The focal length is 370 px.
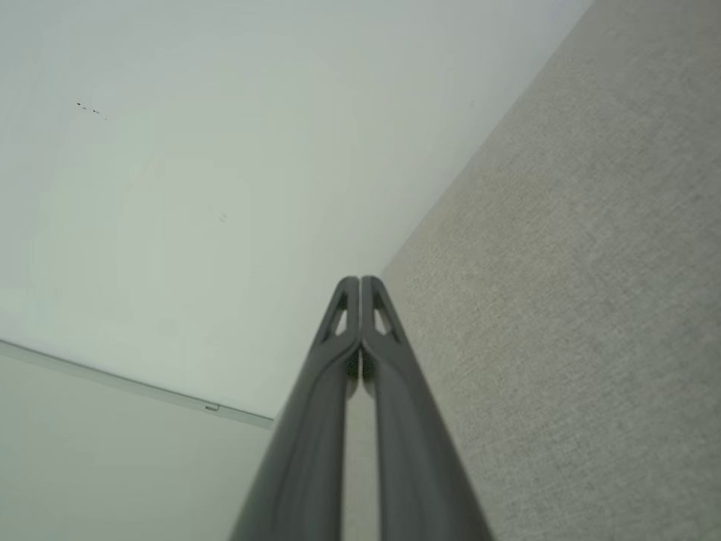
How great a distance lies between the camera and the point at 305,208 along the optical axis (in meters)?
0.662

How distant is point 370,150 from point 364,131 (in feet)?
0.107

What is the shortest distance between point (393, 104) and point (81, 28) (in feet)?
1.449

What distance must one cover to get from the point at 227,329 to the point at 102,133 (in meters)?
0.473

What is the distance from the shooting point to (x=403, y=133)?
22.64 inches

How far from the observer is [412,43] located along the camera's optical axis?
1.643 ft

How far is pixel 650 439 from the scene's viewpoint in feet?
0.480

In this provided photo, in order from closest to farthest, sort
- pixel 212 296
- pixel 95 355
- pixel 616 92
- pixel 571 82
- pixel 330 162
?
pixel 616 92
pixel 571 82
pixel 330 162
pixel 212 296
pixel 95 355

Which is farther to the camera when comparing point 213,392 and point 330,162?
point 213,392

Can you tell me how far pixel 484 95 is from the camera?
0.536 m

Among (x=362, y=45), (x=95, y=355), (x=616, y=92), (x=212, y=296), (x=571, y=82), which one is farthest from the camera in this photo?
(x=95, y=355)

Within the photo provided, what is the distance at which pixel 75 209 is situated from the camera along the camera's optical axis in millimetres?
675

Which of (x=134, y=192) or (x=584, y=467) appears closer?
(x=584, y=467)

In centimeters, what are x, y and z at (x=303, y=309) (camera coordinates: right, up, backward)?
(-12.6, -8.7, -81.5)

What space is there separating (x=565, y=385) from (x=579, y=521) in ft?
0.194

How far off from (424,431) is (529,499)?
164mm

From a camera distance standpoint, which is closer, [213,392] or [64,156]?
[64,156]

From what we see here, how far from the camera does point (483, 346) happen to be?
248mm

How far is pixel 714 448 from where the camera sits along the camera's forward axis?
0.128 metres

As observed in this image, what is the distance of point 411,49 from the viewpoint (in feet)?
1.658

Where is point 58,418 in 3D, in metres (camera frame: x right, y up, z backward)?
(-0.682, -0.336, -0.800)

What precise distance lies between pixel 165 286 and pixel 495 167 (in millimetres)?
723

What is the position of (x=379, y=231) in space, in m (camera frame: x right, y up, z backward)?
(0.035, 0.074, -0.682)
